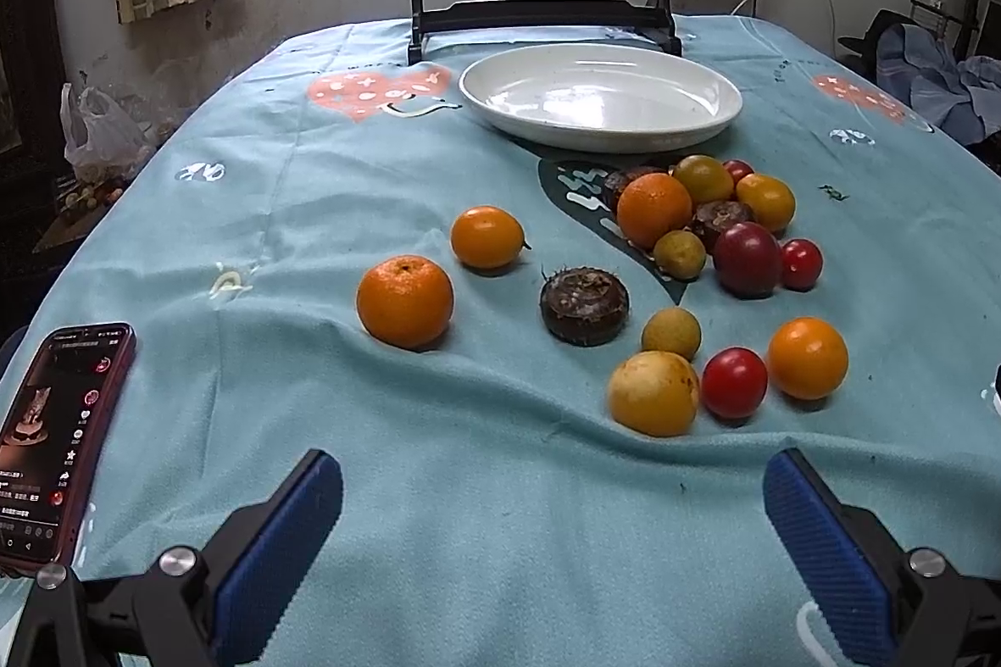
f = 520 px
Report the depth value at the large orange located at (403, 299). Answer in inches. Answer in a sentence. Along the camera's viewing axis, the large orange located at (403, 299) is 8.8 in out.
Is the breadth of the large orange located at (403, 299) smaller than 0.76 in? No.
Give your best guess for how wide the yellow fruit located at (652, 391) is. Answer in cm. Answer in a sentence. The real width of the yellow fruit located at (652, 391) is roughly 3.6 cm.
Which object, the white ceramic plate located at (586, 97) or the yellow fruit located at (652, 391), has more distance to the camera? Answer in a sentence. Of the white ceramic plate located at (586, 97) and the yellow fruit located at (652, 391), the camera is farther from the white ceramic plate.
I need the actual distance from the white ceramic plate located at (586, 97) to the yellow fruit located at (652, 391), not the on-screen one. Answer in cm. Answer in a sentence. The direct distance between the white ceramic plate located at (586, 97) and the yellow fruit located at (652, 391) works out to 36.9 cm.
